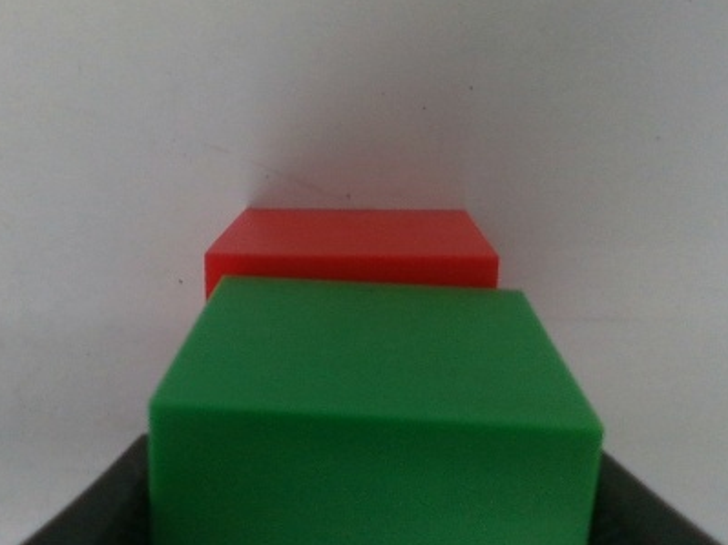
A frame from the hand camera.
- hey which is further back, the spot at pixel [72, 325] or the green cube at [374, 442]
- the spot at pixel [72, 325]
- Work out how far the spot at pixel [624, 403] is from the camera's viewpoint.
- approximately 197mm
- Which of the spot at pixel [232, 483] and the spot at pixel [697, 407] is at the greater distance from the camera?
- the spot at pixel [697, 407]
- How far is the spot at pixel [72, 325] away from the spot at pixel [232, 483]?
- approximately 104mm
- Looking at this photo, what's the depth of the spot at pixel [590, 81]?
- approximately 179mm
